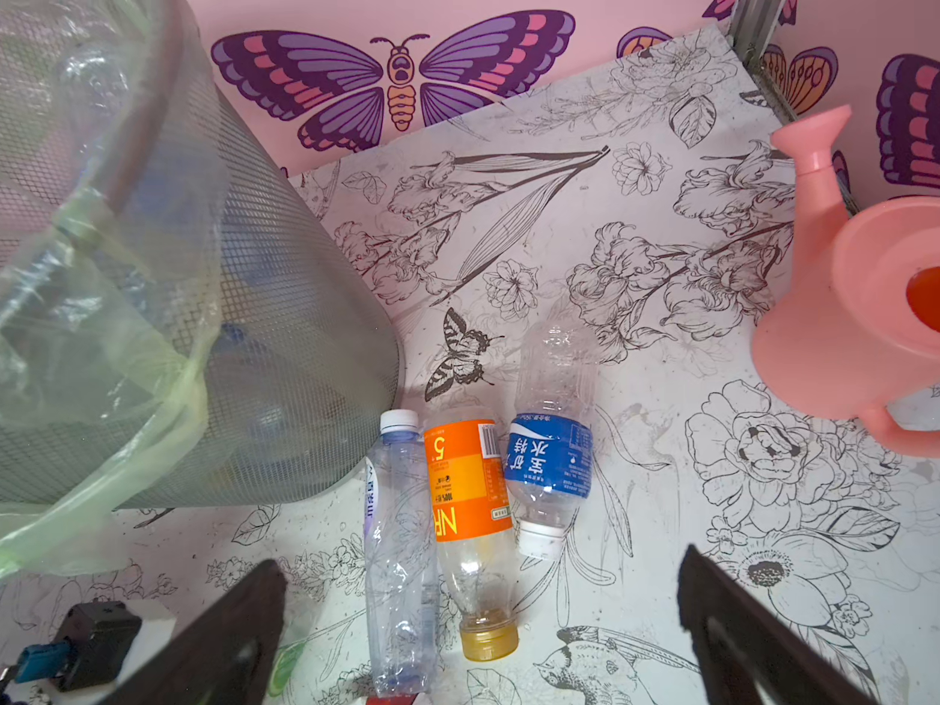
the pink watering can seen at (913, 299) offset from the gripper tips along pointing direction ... 15 centimeters.
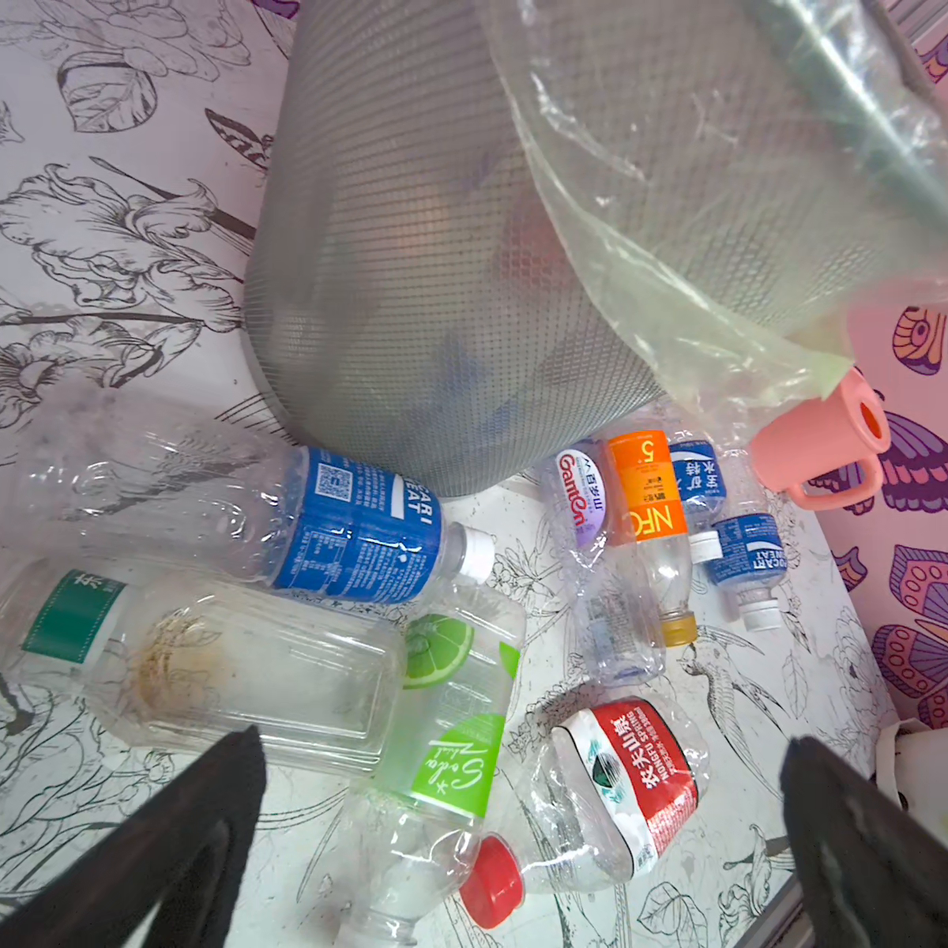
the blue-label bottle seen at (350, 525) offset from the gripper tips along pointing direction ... 14 centimeters.
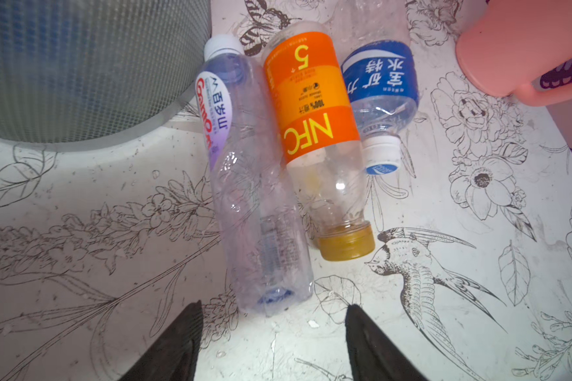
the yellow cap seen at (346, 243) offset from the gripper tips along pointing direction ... 6 centimeters.
